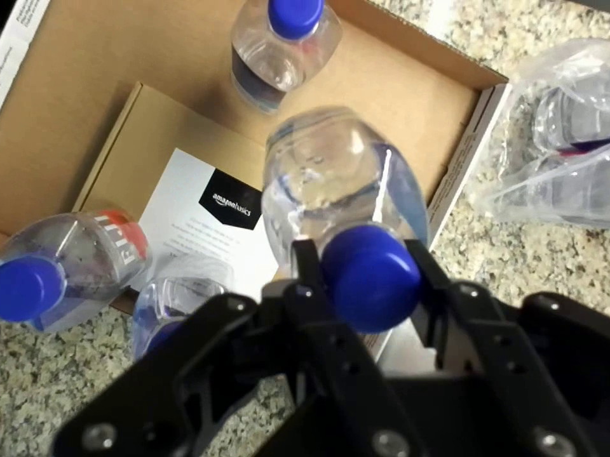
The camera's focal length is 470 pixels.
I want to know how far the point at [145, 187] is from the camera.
That's 39.8 centimetres.
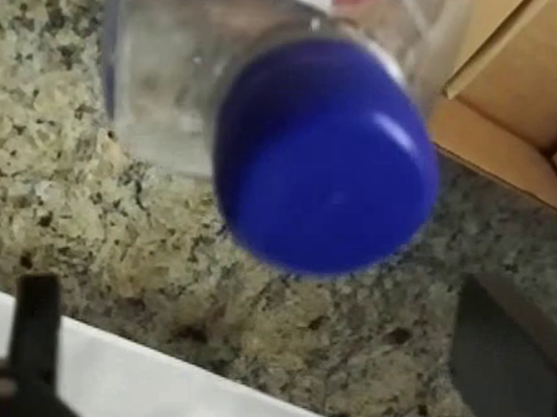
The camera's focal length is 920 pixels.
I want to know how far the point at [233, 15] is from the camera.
That's 15.2 centimetres.
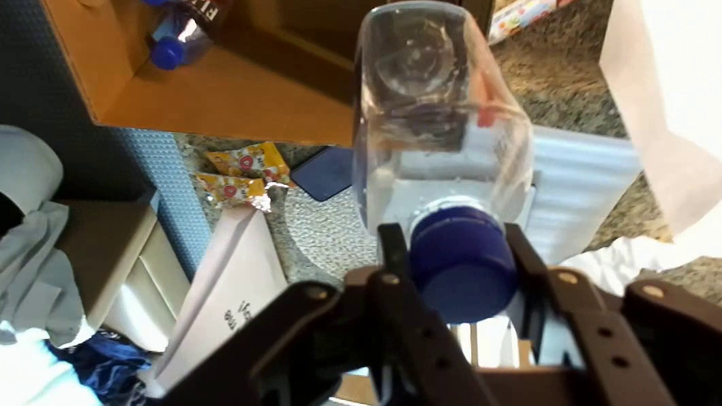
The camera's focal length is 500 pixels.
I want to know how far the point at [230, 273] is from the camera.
That's 73.2 centimetres.
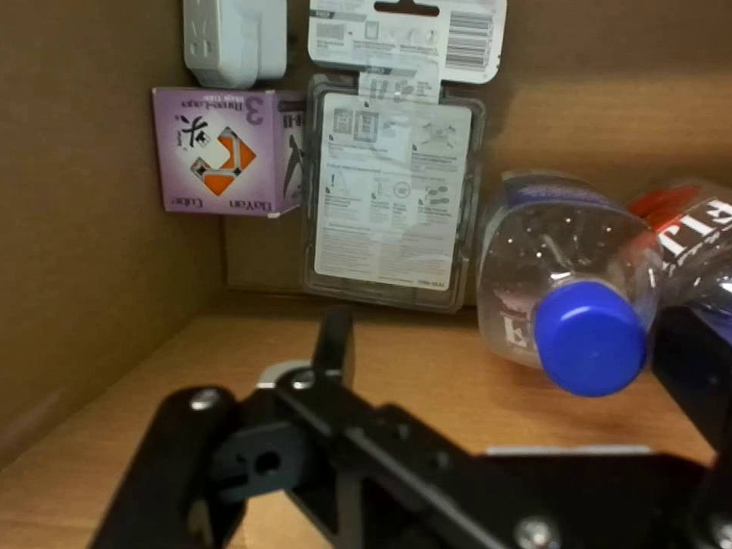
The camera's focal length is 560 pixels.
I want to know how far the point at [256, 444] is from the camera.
That's 11.3 centimetres.
